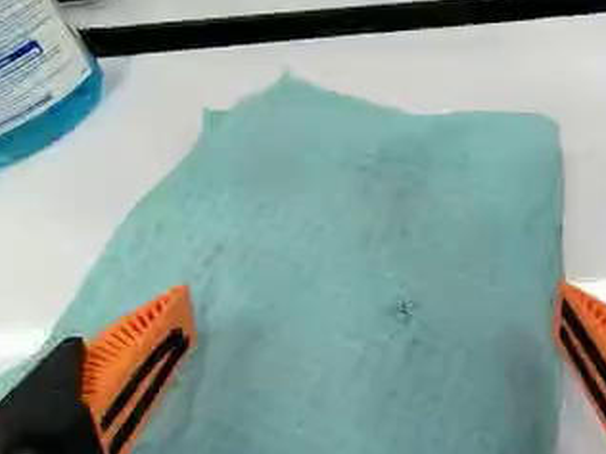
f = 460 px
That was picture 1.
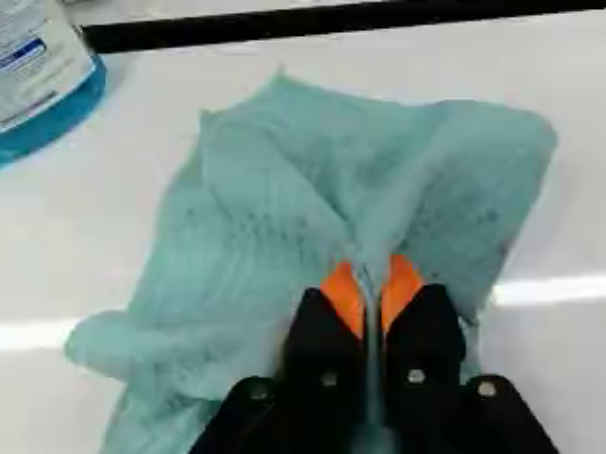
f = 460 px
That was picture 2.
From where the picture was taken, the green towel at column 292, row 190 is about 21.9cm away.
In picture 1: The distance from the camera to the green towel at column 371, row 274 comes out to 19.9cm.
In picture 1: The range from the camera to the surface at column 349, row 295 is 19.5cm.
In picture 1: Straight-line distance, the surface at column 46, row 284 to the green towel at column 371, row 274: 15.4cm.
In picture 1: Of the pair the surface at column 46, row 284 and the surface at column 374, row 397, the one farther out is the surface at column 46, row 284.
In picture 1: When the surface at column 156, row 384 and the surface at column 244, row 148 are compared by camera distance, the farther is the surface at column 244, row 148.
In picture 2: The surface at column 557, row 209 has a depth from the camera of 21.6cm.
